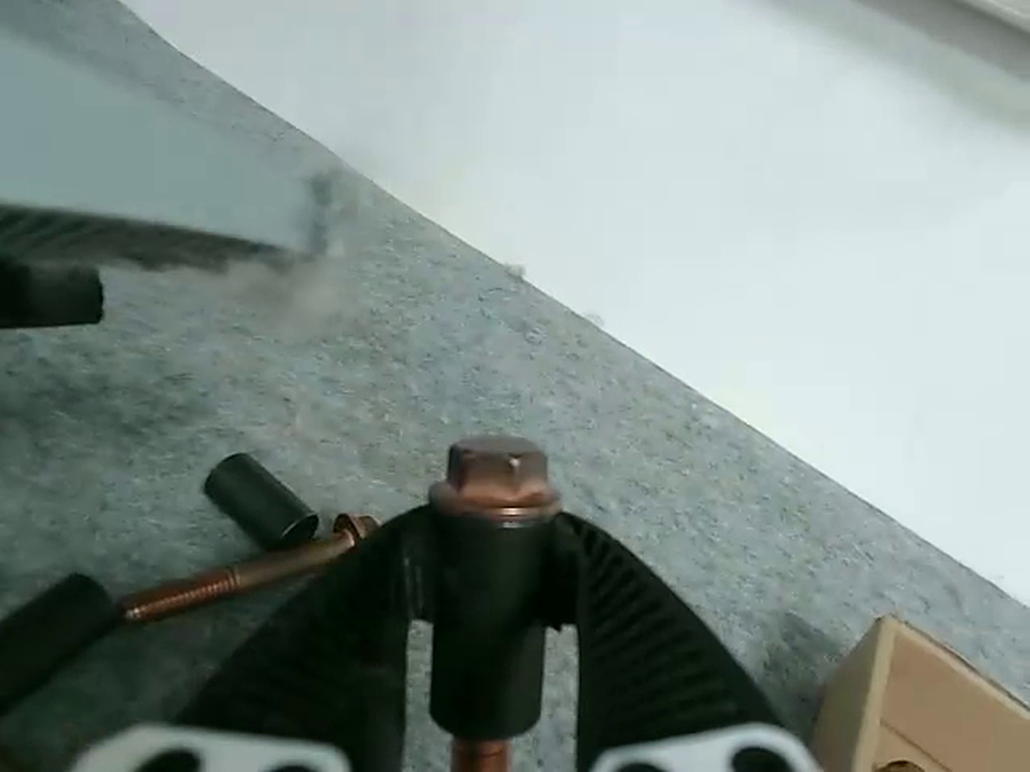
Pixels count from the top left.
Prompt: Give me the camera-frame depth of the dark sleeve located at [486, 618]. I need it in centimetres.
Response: ~11 cm.

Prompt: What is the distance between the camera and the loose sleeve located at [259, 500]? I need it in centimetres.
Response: ~23 cm.

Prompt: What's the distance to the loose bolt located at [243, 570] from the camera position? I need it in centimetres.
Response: ~21 cm.

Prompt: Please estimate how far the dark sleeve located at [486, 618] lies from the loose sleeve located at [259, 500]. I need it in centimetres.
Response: ~14 cm.

